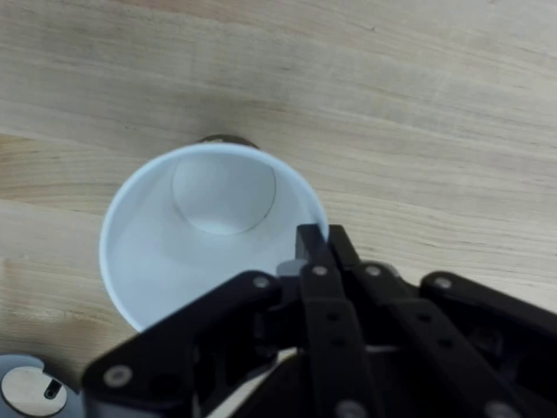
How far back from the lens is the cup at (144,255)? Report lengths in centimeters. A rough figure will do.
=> About 19cm.
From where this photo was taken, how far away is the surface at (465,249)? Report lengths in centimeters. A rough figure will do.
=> About 28cm.
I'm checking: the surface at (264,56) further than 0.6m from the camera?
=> Nope.
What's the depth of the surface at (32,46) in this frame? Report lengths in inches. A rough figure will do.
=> About 9in.
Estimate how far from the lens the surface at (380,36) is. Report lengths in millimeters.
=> About 236mm.
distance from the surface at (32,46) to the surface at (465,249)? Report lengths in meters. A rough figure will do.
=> About 0.29m.
